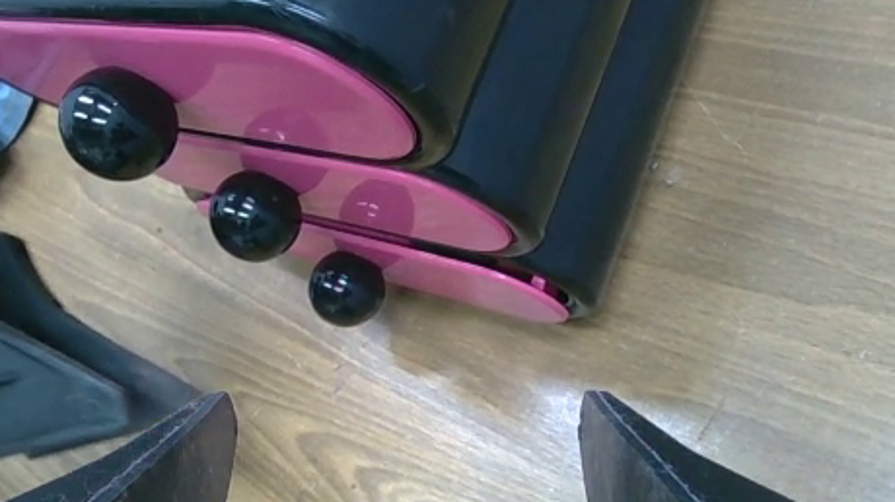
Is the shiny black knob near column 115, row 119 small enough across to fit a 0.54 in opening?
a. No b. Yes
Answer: a. No
